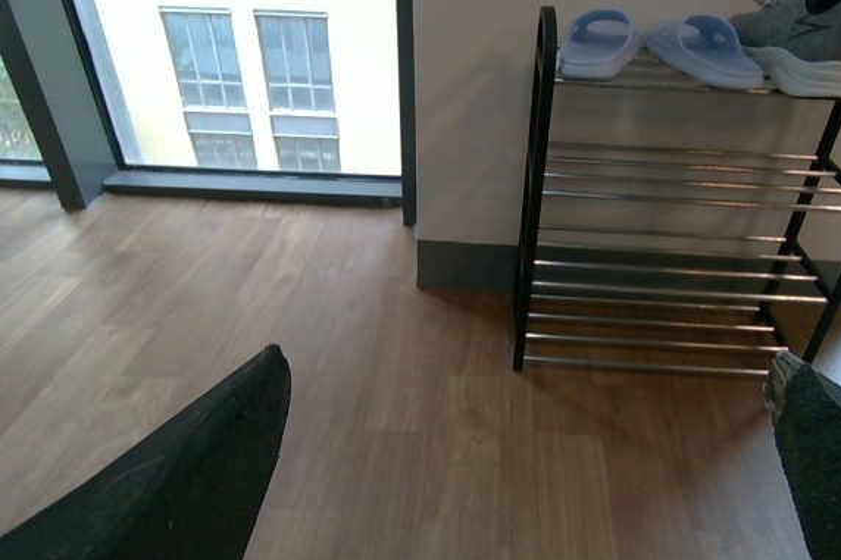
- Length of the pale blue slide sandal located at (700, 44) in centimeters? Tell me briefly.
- About 15.7 cm, I think.
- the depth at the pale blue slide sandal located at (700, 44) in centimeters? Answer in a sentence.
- The pale blue slide sandal located at (700, 44) sits about 79.1 cm away.
